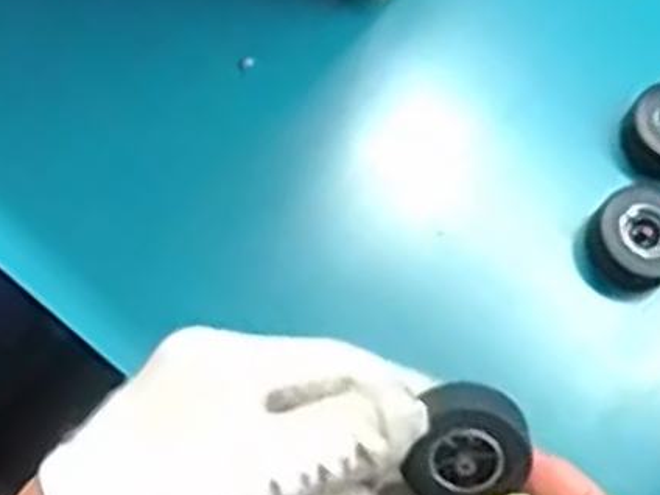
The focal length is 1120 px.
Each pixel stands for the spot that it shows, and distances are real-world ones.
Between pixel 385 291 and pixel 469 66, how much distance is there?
0.170 m

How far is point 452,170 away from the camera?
803 mm

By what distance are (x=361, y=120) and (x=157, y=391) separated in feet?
1.432

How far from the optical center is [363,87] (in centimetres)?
74.8

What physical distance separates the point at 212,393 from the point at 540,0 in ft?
1.570

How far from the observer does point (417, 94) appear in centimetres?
78.8

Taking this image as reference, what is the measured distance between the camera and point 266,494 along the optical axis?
0.320 metres

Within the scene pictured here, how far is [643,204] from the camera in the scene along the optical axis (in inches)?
17.21

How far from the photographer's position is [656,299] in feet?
2.723

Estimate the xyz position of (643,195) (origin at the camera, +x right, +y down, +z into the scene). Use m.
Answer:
(0.121, -0.020, 0.441)

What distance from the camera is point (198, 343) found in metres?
0.355

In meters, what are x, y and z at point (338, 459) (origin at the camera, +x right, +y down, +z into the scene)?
(0.002, 0.060, 0.323)

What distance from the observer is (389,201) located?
79.8cm

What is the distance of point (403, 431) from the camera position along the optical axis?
0.323 metres

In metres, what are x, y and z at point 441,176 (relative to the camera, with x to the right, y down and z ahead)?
(0.079, -0.051, 0.804)

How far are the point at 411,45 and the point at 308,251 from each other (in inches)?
6.18
